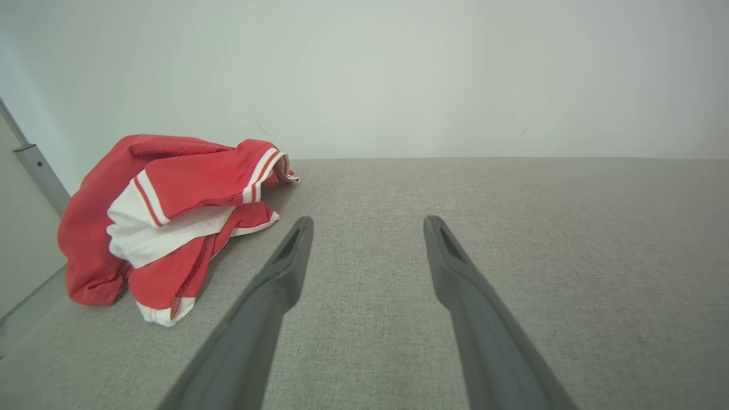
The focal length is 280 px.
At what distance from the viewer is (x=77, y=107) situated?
677 millimetres

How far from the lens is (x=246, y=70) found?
591 millimetres

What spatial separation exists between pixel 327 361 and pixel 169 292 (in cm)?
14.3

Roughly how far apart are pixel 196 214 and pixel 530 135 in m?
0.650

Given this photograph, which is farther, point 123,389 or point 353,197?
point 353,197

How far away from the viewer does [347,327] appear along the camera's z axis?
0.689ft

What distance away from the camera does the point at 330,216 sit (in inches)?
12.84

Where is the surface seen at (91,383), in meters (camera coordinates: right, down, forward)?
(-0.200, 0.122, 0.190)

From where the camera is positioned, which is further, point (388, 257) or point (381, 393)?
point (388, 257)

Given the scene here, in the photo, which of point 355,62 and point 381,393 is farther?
point 355,62

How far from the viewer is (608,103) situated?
546mm

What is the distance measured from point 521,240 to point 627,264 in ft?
0.284

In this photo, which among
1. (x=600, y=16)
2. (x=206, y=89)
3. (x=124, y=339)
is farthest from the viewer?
(x=206, y=89)

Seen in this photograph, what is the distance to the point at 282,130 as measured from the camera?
0.651m

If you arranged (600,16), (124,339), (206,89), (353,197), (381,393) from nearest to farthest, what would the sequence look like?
(381,393) < (124,339) < (353,197) < (600,16) < (206,89)

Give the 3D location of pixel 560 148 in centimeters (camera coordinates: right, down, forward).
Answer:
(44.0, -15.5, 60.3)

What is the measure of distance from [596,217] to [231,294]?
373 mm

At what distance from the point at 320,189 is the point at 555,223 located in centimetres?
28.2

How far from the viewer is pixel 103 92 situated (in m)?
0.649

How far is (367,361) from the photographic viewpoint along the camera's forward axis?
7.48 inches

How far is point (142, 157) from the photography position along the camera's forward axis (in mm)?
264

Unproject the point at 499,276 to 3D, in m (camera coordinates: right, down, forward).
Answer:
(0.115, 0.050, 0.233)

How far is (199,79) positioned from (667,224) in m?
0.830
